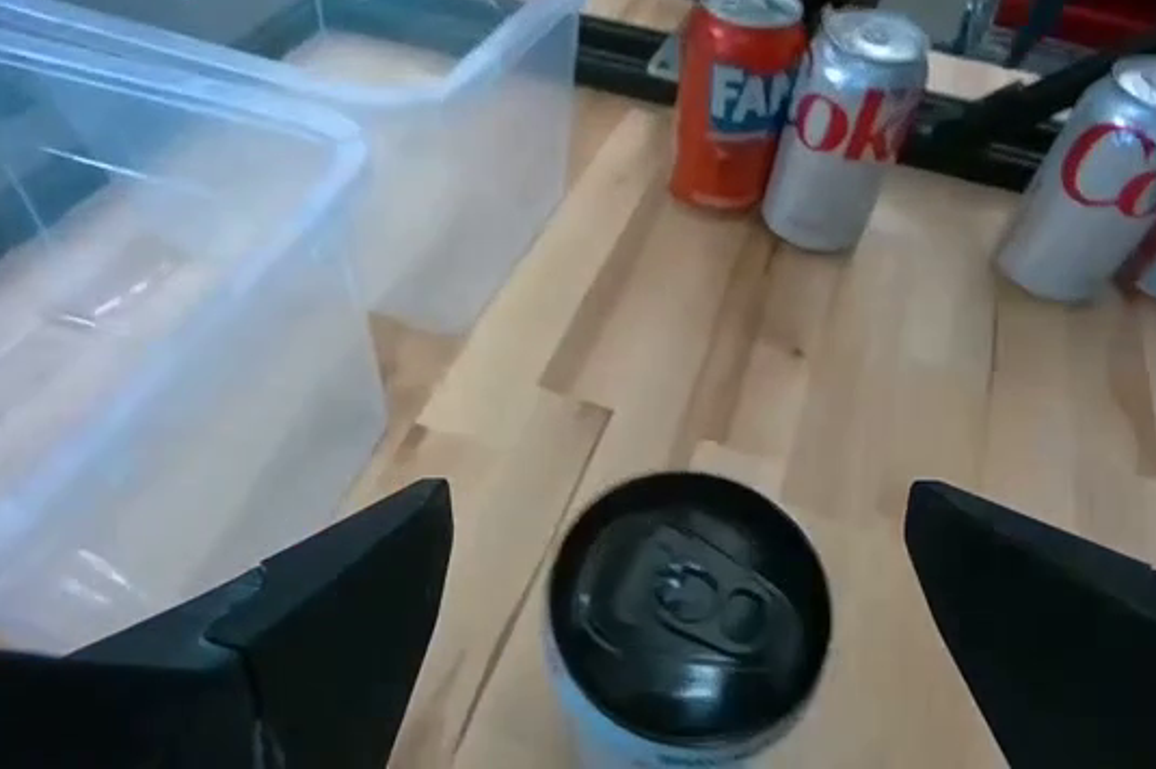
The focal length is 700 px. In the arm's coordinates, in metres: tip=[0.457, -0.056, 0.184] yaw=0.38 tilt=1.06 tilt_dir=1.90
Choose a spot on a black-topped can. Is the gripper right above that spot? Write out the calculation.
Black-topped can: at (688, 618)
Where the gripper would land: (662, 584)
Gap right in the image ≈ 0.005 m
Gap up in the image ≈ -0.007 m
Image right, in the arm's axes = (cos(yaw), sin(yaw)) = (cos(0.38), sin(0.38)) = (0.929, 0.371)
Image up, in the arm's axes = (-sin(yaw), cos(yaw)) = (-0.371, 0.929)
Move = gap right × image right + gap up × image up = 0.005 × (0.929, 0.371) + (-0.007) × (-0.371, 0.929) = (0.007, -0.005) m
Goal = tip + move = (0.457, -0.056) + (0.007, -0.005) = (0.464, -0.061) m
Length of the move = √(0.007² + (-0.005)²) = 0.009 m
Lined up (within 0.02 m)? 0.009 < 0.02, so yes
